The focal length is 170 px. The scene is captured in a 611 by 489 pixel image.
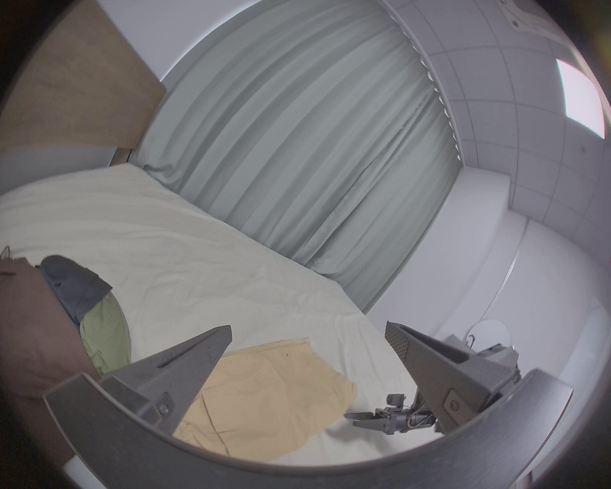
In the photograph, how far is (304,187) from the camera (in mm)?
1139

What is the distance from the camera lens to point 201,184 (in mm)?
901

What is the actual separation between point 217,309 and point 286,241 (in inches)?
37.69

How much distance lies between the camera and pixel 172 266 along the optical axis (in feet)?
1.268

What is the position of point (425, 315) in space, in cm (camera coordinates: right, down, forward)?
(146.1, 85.4, 163.1)

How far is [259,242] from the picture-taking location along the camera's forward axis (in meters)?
1.210

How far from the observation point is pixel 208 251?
600mm

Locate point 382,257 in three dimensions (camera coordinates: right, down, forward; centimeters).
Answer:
(88.9, 14.4, 180.2)

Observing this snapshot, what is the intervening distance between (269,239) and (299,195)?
0.392 metres

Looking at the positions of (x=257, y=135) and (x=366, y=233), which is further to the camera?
(x=366, y=233)

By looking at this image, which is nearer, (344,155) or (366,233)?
(344,155)

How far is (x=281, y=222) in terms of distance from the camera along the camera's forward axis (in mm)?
1202

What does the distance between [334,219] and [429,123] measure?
1559 millimetres

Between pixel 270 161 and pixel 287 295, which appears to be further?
pixel 270 161

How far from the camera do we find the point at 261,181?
103.7 cm

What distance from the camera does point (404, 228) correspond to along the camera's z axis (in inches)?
68.86

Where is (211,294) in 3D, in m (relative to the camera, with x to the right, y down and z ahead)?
(-0.267, 0.140, 0.420)

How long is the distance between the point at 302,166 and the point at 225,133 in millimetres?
545

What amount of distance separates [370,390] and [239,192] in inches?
47.92

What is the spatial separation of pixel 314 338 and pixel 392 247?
1610 mm

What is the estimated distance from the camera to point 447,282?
62.71 inches

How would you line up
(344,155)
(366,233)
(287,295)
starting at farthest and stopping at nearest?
(366,233), (344,155), (287,295)

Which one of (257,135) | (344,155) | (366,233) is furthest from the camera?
(366,233)
